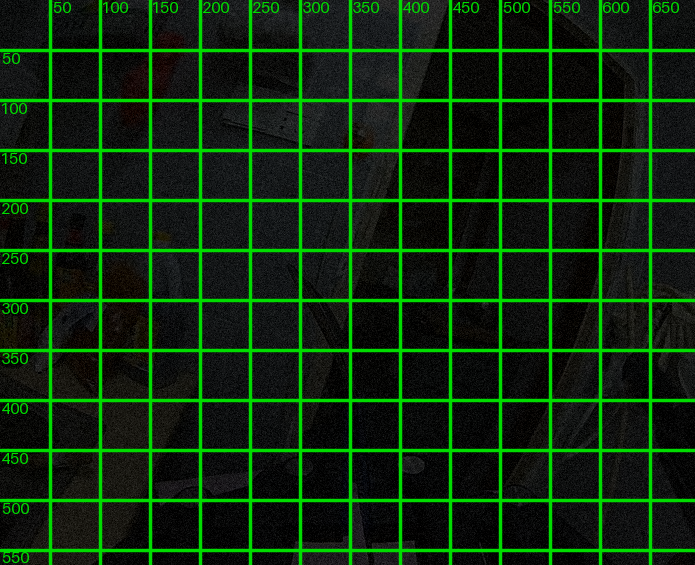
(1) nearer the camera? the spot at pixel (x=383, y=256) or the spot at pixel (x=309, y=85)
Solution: The spot at pixel (x=309, y=85)
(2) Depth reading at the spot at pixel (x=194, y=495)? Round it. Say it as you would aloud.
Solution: Six centimetres
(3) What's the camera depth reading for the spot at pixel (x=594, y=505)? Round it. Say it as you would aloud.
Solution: Sixty-three centimetres
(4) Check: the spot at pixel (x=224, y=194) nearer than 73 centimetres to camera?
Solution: Yes
